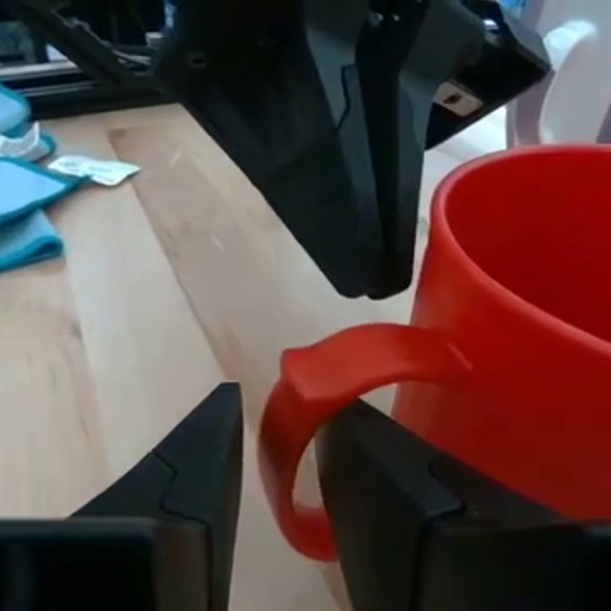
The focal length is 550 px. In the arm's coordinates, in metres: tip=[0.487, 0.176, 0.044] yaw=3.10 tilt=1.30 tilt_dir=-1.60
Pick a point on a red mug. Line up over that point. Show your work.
Red mug: pixel (582, 362)
Where the gripper would land: (281, 564)
Gap right in the picture ≈ 0.039 m
Gap up in the picture ≈ -0.021 m (measured in the arm's xy plane; from this camera angle, the point appears above the landing spot)
Picture right, in the arm's axes = (cos(yaw), sin(yaw)) = (cos(3.10), sin(3.10)) = (-0.999, 0.042)
Picture up, in the arm's axes = (-sin(yaw), cos(yaw)) = (-0.042, -0.999)
Move = gap right × picture right + gap up × picture up = 0.039 × (-0.999, 0.042) + (-0.021) × (-0.042, -0.999) = (-0.038, 0.023) m
New position = tip + move = (0.487, 0.176) + (-0.038, 0.023) = (0.449, 0.199) m
Distance to move = √((-0.038)² + 0.023²) = 0.044 m
Lined up before moving (within 0.02 m)? 0.044 ≥ 0.02, so no
